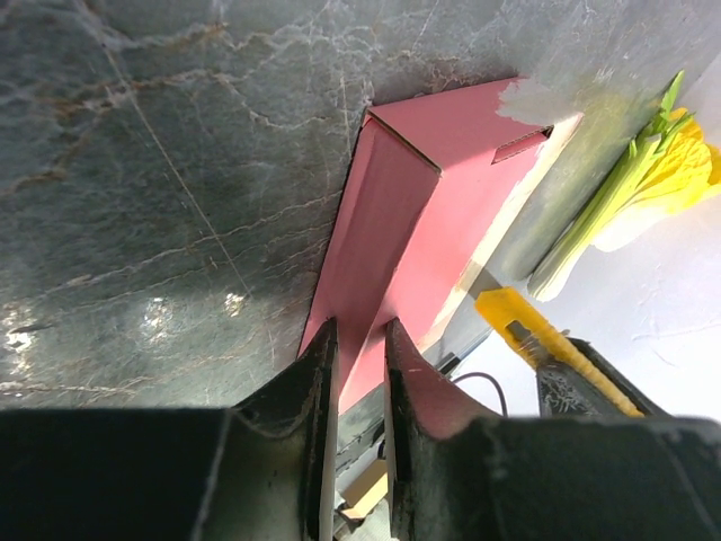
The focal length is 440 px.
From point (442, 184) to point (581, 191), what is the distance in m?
0.435

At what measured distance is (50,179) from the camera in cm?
6.0

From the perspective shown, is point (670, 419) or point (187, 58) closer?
point (670, 419)

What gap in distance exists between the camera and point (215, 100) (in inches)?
2.80

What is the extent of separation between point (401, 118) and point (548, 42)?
0.274ft

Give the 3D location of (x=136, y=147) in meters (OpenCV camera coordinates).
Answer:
(-0.035, -0.019, 0.067)

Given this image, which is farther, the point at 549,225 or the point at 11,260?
the point at 549,225

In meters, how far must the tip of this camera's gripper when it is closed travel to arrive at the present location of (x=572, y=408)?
0.096

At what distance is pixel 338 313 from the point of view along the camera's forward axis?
0.143 meters

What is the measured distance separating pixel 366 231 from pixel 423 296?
0.040m

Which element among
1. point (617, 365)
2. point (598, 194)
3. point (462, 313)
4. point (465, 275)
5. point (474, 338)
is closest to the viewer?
point (465, 275)

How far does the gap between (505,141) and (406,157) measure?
0.030 metres

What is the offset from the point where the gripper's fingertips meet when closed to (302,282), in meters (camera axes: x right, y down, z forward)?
(-0.018, -0.016, -0.012)

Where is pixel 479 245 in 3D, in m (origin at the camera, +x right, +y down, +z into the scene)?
(0.039, -0.009, 0.156)

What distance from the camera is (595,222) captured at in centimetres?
57.0

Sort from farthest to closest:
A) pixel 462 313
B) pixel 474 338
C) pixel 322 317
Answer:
pixel 474 338, pixel 462 313, pixel 322 317

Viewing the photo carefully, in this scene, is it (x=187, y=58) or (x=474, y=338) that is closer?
(x=187, y=58)

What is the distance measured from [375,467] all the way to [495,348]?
33.4cm

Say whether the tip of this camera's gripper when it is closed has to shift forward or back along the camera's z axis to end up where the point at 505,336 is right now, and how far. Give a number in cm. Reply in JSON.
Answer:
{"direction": "forward", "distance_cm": 4.8}

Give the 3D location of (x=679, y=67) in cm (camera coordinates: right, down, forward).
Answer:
(28.4, -18.6, 39.7)

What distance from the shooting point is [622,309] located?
2.370ft

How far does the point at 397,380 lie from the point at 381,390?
313mm

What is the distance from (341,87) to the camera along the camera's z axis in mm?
91

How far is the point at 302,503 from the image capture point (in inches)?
2.48

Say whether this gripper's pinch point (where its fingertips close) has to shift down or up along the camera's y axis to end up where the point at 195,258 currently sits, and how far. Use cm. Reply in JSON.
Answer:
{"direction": "up", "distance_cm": 2.2}

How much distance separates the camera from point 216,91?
70 mm

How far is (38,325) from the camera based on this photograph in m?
0.075
